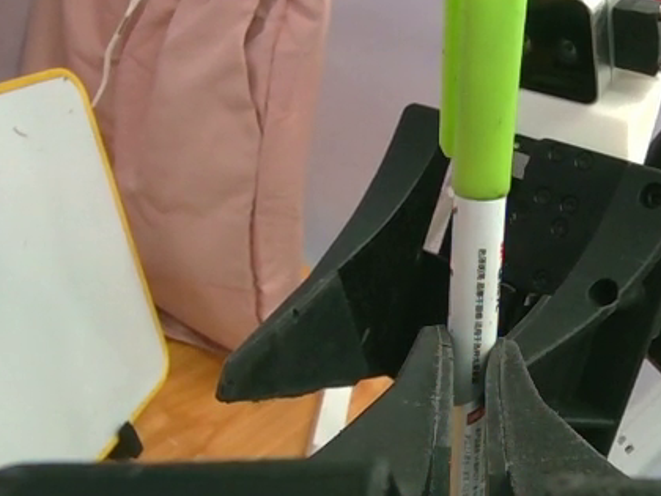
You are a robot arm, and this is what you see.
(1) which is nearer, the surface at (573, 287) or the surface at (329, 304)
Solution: The surface at (573, 287).
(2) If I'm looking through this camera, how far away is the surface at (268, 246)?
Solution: 609 mm.
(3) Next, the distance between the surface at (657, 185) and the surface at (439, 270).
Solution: 86 mm.
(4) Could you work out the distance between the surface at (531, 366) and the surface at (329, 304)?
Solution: 69 mm.
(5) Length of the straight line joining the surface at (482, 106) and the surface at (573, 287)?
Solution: 84 mm.
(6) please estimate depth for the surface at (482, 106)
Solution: 114 mm.
